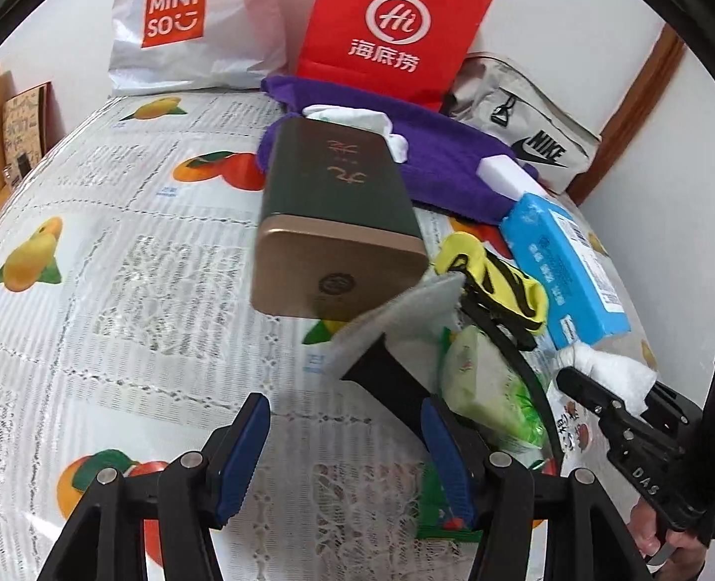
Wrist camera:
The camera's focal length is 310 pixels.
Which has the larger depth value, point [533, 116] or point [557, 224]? point [533, 116]
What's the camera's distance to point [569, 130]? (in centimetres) approx. 41.9 cm
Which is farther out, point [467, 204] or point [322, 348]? point [467, 204]
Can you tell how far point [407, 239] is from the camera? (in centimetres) approx. 13.7 cm
